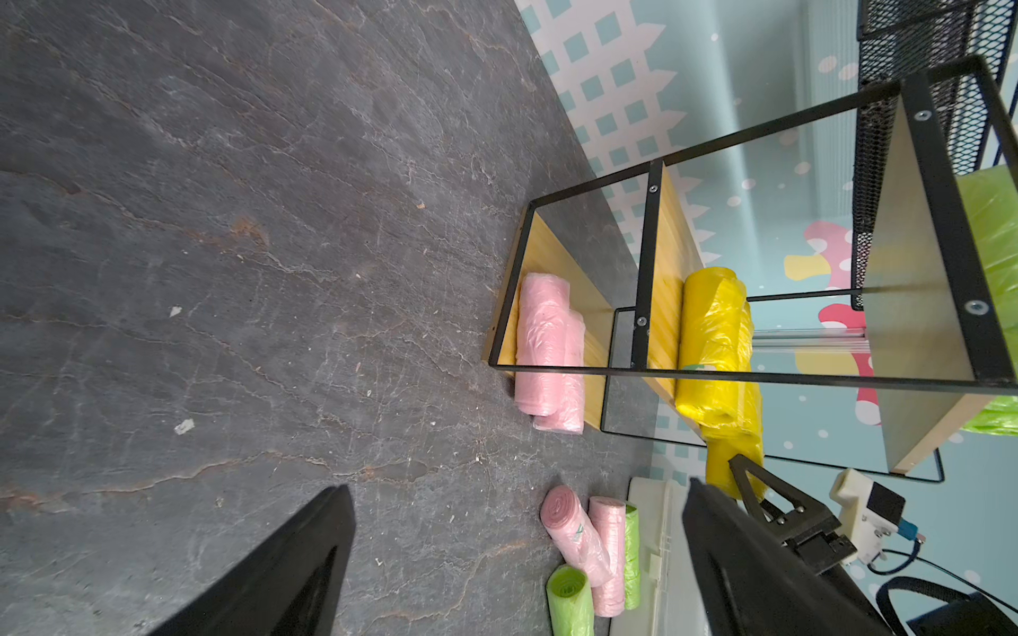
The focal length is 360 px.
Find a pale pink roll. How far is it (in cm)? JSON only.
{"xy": [563, 518], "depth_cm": 42.2}
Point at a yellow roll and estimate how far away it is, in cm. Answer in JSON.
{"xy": [716, 308], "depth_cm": 32.6}
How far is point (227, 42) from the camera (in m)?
0.221
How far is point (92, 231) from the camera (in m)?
0.173
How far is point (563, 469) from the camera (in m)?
0.495
